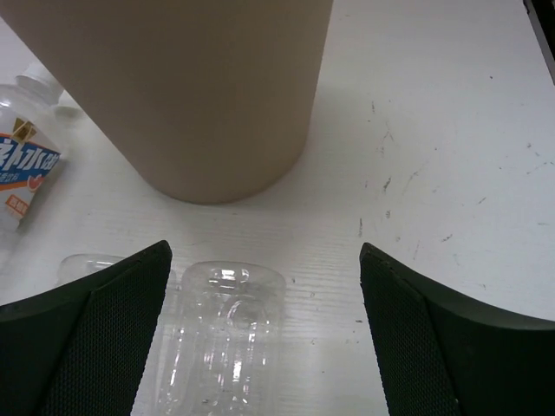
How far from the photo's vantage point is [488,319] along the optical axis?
6.8cm

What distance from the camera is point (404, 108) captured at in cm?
30.7

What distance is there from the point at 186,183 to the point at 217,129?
0.065 meters

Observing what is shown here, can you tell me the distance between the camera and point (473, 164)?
0.280m

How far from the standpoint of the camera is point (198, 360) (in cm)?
21.9

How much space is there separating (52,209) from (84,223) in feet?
0.104

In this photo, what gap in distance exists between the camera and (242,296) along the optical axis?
9.29 inches

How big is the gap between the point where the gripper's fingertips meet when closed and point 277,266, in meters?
0.098

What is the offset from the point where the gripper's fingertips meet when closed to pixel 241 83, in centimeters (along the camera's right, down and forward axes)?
(-1.1, -8.0, 1.6)

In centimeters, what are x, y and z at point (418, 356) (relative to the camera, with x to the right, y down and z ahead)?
(3.6, 3.7, 8.6)

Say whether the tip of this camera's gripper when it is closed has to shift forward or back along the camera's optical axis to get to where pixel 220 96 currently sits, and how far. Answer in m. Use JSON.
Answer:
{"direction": "forward", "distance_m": 0.018}

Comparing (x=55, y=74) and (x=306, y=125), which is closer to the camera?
(x=55, y=74)

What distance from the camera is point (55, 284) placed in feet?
0.793

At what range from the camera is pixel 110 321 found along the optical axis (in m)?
0.097

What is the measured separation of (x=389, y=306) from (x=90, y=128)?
303mm

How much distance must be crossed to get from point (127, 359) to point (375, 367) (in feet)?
0.531

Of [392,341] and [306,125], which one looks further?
[306,125]

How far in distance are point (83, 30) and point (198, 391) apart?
201 millimetres

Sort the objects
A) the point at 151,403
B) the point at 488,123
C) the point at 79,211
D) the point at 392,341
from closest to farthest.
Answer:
the point at 392,341, the point at 151,403, the point at 79,211, the point at 488,123

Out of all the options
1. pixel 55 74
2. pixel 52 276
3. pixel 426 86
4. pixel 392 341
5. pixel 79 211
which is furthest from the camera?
pixel 426 86

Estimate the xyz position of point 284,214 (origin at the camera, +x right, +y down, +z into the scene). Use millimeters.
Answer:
(5, 1, 263)

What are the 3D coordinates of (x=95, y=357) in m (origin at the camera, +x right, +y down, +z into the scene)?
(-0.049, 0.039, 0.090)

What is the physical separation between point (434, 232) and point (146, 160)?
21.3cm

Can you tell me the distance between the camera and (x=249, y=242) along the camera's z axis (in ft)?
0.832

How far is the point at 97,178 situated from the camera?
0.920 ft

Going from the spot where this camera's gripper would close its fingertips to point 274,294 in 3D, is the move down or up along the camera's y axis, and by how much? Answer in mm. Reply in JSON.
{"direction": "down", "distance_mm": 40}

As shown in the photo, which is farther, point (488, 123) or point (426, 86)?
point (426, 86)
